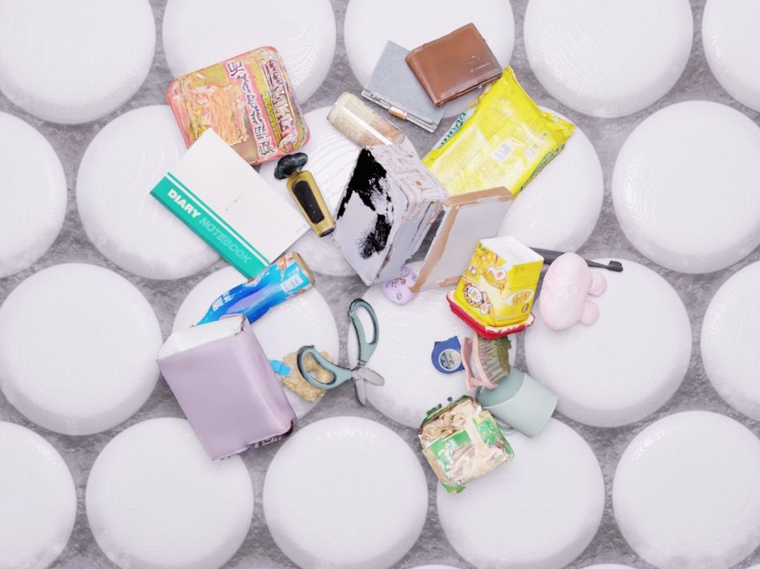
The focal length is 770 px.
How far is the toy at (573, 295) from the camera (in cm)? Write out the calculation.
Edge pixels: (567, 252), (567, 328)
True span across the view ~ 11.8 cm
Apparent span = 328 - 252 = 76 px
Depth = focal length * true span / apparent span = 770 * 11.8 / 76 = 119.6 cm
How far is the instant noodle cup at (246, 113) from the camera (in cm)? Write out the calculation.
Edge pixels: (179, 130), (293, 88)
True span across the view ~ 18.7 cm
Apparent span = sqrt((293 - 179)**2 + (130 - 88)**2) = 121 px
Depth = focal length * true span / apparent span = 770 * 18.7 / 121 = 119.0 cm
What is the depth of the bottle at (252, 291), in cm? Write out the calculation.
Edge pixels: (197, 324), (302, 259)
True span across the view ~ 19.3 cm
Apparent span = sqrt((302 - 197)**2 + (324 - 259)**2) = 123 px
Depth = focal length * true span / apparent span = 770 * 19.3 / 123 = 120.8 cm
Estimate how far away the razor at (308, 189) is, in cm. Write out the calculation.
Edge pixels: (287, 154), (321, 237)
True span across the view ~ 13.6 cm
Apparent span = sqrt((321 - 287)**2 + (237 - 154)**2) = 90 px
Depth = focal length * true span / apparent span = 770 * 13.6 / 90 = 116.4 cm
